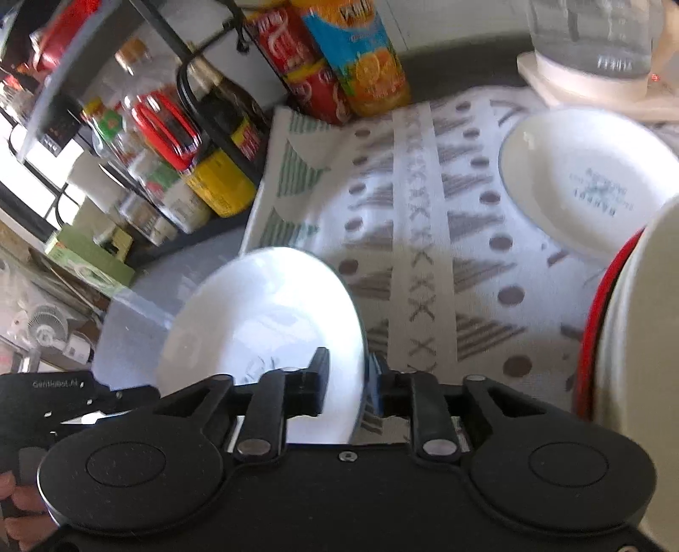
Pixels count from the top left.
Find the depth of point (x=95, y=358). ~43.0 cm
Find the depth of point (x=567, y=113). ~20.8 cm
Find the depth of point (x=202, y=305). ~23.0 cm
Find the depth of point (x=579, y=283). ~17.3 cm
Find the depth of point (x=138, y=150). ~34.2 cm
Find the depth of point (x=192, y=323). ~22.8 cm
